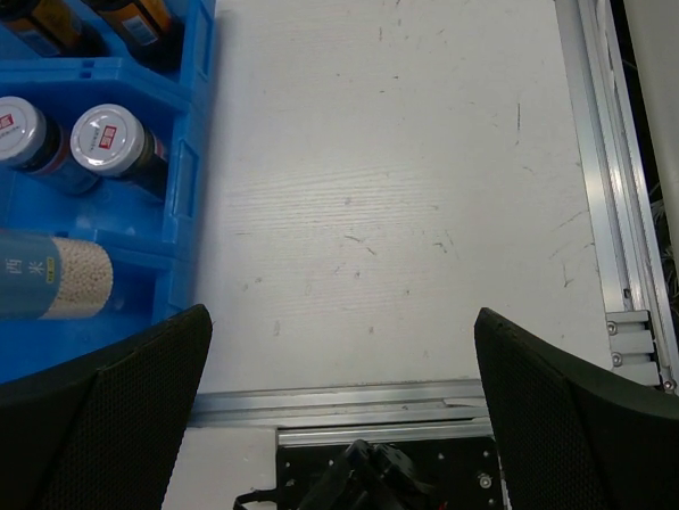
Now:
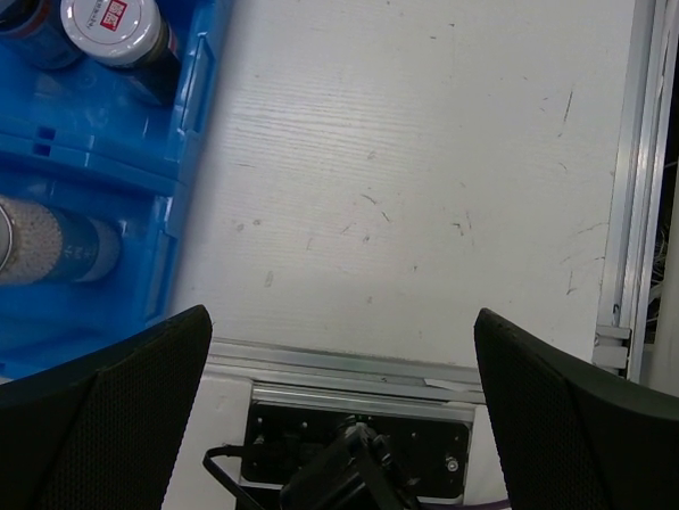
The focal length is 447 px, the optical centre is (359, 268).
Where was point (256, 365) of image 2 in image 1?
[279, 414]
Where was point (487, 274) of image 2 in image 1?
[479, 284]
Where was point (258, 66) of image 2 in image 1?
[239, 151]
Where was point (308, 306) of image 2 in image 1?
[316, 348]
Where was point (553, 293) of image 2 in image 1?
[550, 288]
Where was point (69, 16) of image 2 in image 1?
[76, 146]
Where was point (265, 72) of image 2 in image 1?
[245, 154]
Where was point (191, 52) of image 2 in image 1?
[175, 154]
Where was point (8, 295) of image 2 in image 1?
hidden
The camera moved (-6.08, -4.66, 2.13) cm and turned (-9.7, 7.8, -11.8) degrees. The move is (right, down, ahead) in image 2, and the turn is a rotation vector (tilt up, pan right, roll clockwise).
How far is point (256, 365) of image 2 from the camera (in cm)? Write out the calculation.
Match in image 1: (279, 414)
Lens distortion: small
Corrected for the turn = (279, 414) rotated by (9.7, -7.8, 11.8) degrees = (198, 313)
Shift in x = 198 - 256 = -58 px
Pixels from centre = 198 - 359 = -161 px
Depth = (focal length * move right - pixels from centre * move ahead) / shift = (447 * (-6.08) - (-161) * 2.13) / (-58) = (-2717.76 - (-342.93)) / (-58) = -2374.83 / (-58) = 40.9 cm
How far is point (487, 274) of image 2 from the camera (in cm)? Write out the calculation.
Match in image 1: (479, 284)
Lens distortion: small
Corrected for the turn = (479, 284) rotated by (9.7, -7.8, 11.8) degrees = (418, 227)
Shift in x = 418 - 487 = -69 px
Pixels from centre = 418 - 359 = 59 px
Depth = (focal length * move right - pixels from centre * move ahead) / shift = (447 * (-6.08) - 59 * 2.13) / (-69) = (-2717.76 - 125.67) / (-69) = -2843.43 / (-69) = 41.2 cm
